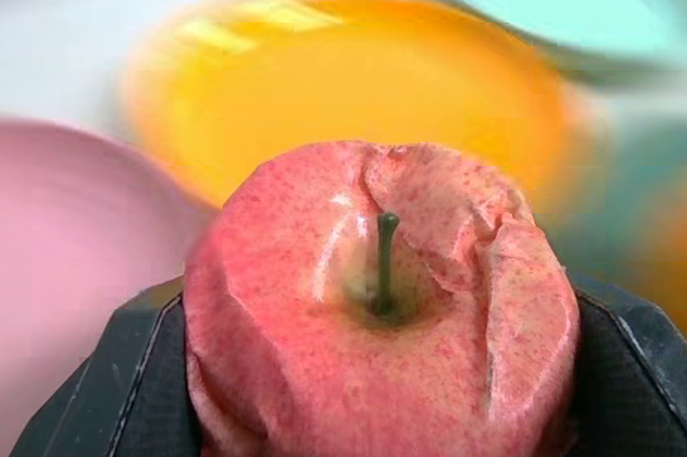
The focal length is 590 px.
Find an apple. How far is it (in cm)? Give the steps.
Pixel: (380, 368)
Edges: (188, 368), (571, 368)
Size in the image = 571 - 188 = 383 px
True size: about 4.9 cm
Distance = focal length * true size / size in the image = 590 * 4.9 / 383 = 7.5 cm
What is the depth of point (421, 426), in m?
0.07
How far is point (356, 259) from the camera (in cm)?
8.7
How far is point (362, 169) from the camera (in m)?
0.10
